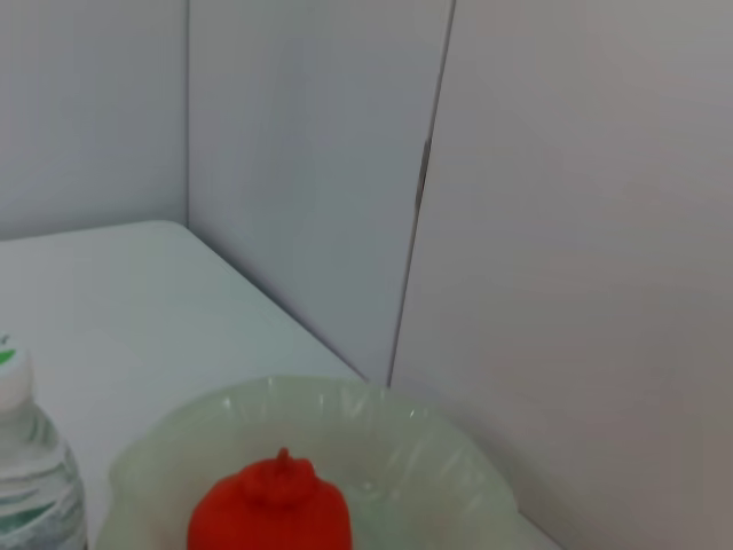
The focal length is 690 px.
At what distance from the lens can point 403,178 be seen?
478mm

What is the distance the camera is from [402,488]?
436mm

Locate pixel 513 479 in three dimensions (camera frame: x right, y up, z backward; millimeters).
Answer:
(88, -129, -443)

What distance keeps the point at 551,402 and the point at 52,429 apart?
266mm

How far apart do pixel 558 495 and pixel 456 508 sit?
61 mm

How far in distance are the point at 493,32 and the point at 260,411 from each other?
0.27 meters

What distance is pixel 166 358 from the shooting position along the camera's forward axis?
0.55 m

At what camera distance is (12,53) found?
0.63 meters

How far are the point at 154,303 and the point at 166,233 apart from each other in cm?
14.9

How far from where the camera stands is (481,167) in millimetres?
417

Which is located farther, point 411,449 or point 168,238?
point 168,238

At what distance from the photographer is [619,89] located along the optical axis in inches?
13.26

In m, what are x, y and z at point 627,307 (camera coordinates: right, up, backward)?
(0.128, -0.016, -0.355)

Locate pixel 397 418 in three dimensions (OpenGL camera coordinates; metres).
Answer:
(0.015, -0.092, -0.450)

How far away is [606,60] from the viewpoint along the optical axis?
1.115 feet

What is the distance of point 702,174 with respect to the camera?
312 millimetres

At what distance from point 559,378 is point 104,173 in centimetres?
54.3

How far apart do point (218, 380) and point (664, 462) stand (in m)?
0.32

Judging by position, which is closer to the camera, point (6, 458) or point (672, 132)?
point (6, 458)

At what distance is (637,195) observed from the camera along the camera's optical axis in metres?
0.34

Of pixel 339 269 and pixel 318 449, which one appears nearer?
pixel 318 449

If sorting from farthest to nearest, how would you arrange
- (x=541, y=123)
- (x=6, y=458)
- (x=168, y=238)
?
(x=168, y=238) → (x=541, y=123) → (x=6, y=458)

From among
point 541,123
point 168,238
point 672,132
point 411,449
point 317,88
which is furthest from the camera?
point 168,238
